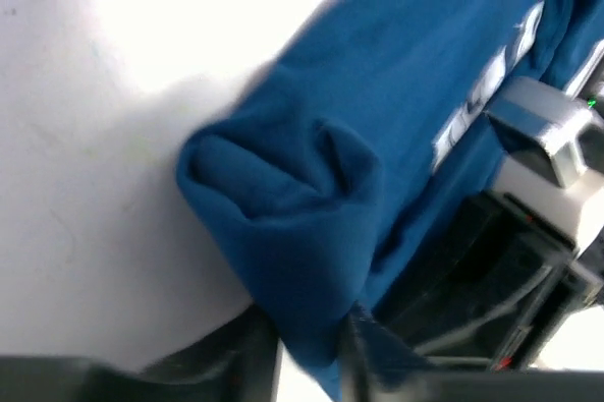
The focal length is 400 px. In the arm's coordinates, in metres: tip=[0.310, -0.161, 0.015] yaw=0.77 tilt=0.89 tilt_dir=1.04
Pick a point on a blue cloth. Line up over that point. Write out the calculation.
Blue cloth: pixel (347, 162)
Going straight down, the gripper lands at: (293, 284)
Gap right in the image ≈ 0.014 m
Gap up in the image ≈ 0.050 m
Image right, in the arm's axes = (cos(yaw), sin(yaw)) = (cos(0.77), sin(0.77)) = (0.718, 0.696)
Image up, in the arm's axes = (-sin(yaw), cos(yaw)) = (-0.696, 0.718)
Move = gap right × image right + gap up × image up = 0.014 × (0.718, 0.696) + 0.050 × (-0.696, 0.718) = (-0.025, 0.046) m
Target = tip + move = (0.310, -0.161) + (-0.025, 0.046) = (0.285, -0.115) m
Length of the move = √((-0.025)² + 0.046²) = 0.052 m
Lined up before the move (within 0.02 m)? 0.052 ≥ 0.02, so no
